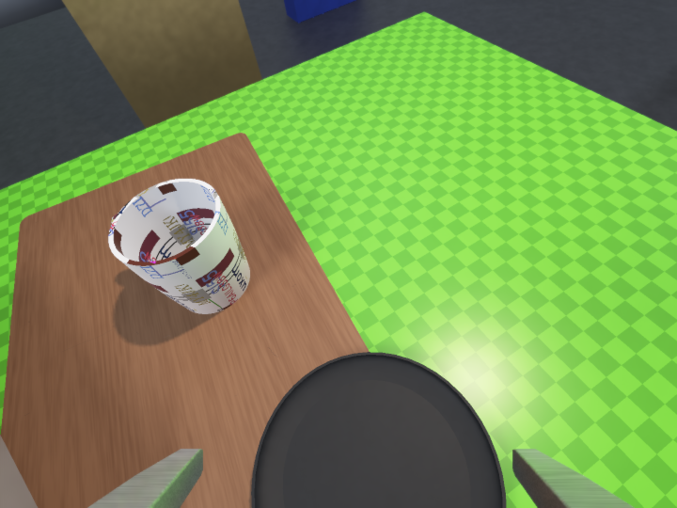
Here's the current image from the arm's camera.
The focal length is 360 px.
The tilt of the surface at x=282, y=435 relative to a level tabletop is 17°.
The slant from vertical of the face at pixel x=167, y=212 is 3°.
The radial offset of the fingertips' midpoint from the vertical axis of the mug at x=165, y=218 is 20.7 centimeters.
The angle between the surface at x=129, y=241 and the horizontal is 88°.
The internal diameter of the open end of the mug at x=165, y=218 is 7.4 centimeters.
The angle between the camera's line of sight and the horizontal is 55°.
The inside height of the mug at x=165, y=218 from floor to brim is 8.3 centimeters.
